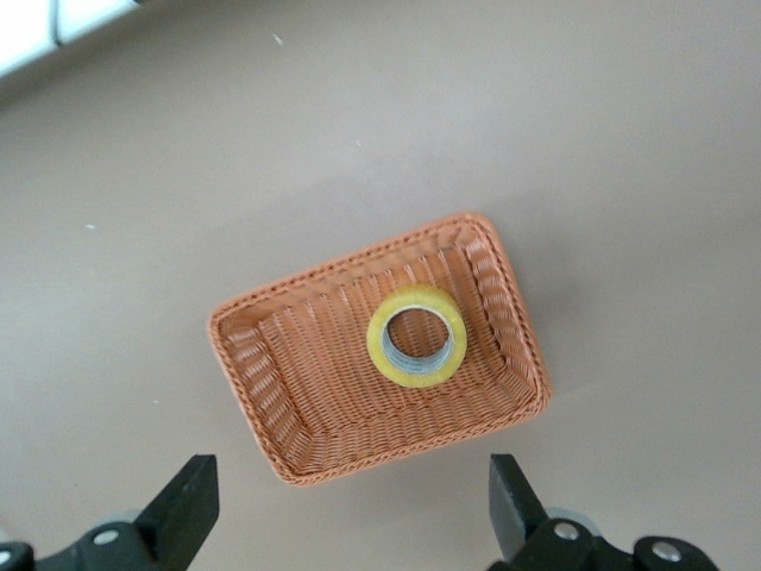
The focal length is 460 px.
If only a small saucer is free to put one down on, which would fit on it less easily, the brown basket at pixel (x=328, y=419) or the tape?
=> the brown basket
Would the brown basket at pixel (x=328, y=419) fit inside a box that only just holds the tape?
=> no
